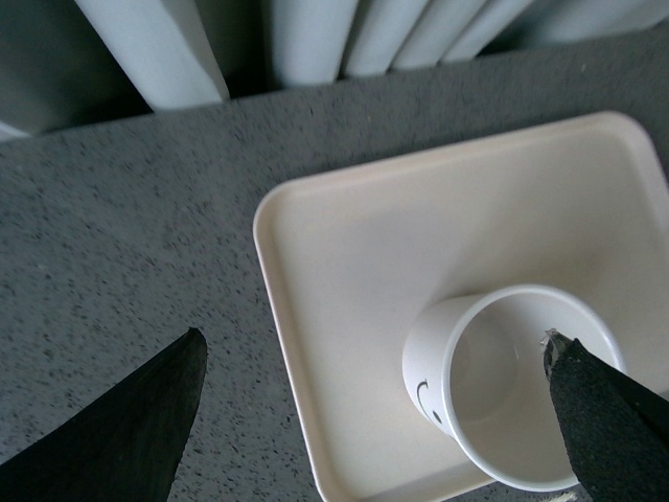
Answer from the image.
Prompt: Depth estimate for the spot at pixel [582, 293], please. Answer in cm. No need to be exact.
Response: 30

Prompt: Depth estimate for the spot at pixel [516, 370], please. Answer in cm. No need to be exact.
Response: 28

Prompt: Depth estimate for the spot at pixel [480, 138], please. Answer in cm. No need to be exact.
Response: 32

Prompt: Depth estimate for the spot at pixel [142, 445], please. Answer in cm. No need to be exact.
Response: 7

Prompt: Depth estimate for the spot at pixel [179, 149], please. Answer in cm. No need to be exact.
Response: 29

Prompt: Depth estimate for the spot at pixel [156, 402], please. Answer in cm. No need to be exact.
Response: 8

